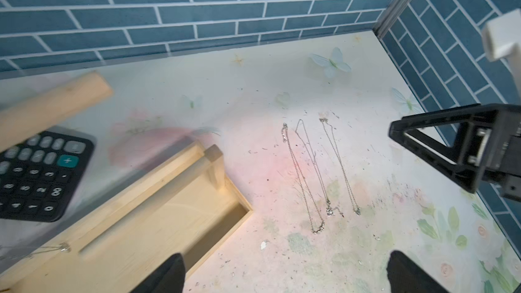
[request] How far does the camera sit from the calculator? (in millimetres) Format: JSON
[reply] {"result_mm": 296}
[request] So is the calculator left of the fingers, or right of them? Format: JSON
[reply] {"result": "left"}
